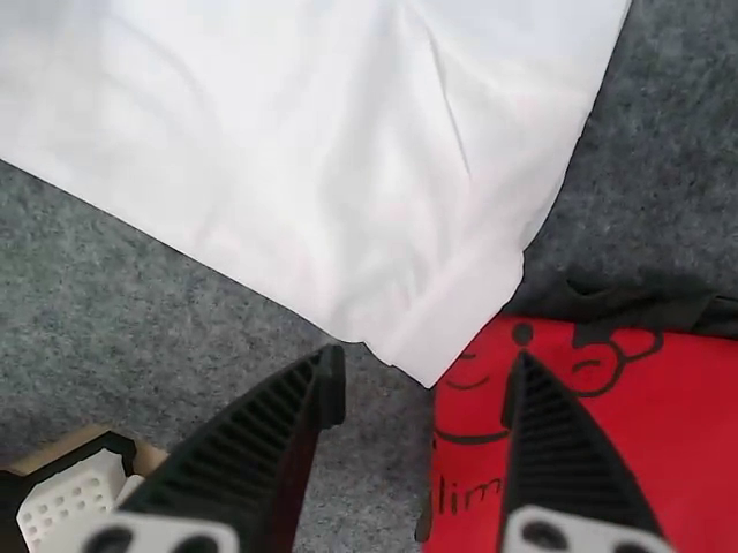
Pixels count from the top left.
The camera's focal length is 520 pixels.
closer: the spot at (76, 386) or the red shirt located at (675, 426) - the red shirt located at (675, 426)
